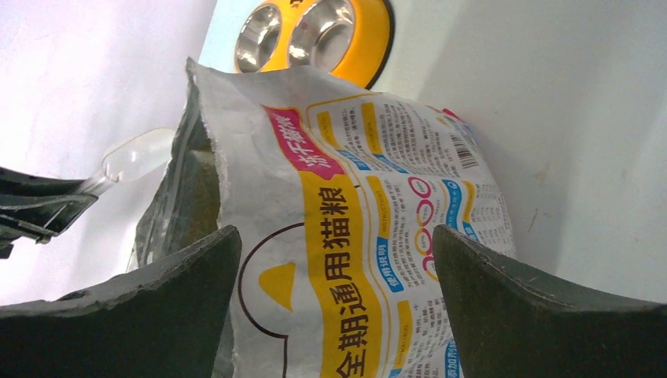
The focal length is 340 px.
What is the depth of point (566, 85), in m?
0.337
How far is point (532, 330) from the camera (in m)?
0.072
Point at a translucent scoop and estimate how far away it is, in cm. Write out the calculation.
Pixel: (130, 161)
Opposite edges: (118, 146), (133, 179)
Apparent size = sqrt((133 - 118)^2 + (179 - 146)^2) = 36 px
Physical size ≈ 5.0 cm
Distance from the camera = focal length * physical size / apparent size = 340 * 5.0 / 36 = 47.2 cm
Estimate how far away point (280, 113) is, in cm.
21.6
